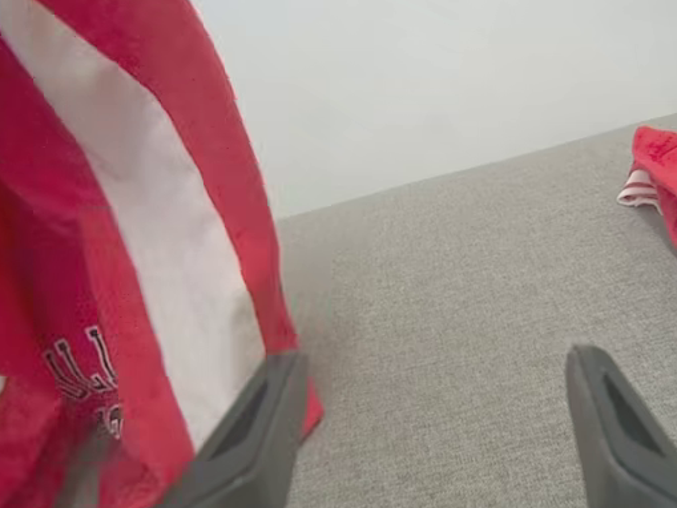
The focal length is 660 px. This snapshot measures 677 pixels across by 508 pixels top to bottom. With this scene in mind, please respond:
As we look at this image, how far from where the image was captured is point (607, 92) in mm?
631

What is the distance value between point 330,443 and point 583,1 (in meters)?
0.524

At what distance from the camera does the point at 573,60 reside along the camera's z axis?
2.048ft

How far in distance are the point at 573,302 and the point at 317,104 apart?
434 millimetres

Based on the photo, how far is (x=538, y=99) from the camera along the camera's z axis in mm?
639

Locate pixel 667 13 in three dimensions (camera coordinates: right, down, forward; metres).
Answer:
(0.306, -0.227, 0.602)

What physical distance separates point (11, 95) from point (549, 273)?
213 millimetres

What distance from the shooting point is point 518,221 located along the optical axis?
0.357 meters

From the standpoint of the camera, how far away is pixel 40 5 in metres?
0.181

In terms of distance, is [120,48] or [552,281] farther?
[552,281]

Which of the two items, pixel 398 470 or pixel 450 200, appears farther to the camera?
pixel 450 200

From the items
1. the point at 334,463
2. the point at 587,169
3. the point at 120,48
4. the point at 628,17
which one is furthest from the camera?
the point at 628,17

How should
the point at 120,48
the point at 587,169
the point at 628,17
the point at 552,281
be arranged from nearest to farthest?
the point at 120,48 < the point at 552,281 < the point at 587,169 < the point at 628,17

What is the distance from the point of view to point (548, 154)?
0.456m

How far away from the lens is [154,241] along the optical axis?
7.99 inches

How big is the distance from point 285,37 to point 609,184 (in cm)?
36.5

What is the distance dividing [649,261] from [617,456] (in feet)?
0.750

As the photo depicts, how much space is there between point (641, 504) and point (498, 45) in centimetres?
60.8

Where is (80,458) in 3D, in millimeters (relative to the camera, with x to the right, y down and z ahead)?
(-105, 84, 280)

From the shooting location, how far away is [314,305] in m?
0.339

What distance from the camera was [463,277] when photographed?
318mm

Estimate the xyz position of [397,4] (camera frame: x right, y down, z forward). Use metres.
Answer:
(0.055, -0.221, 0.619)
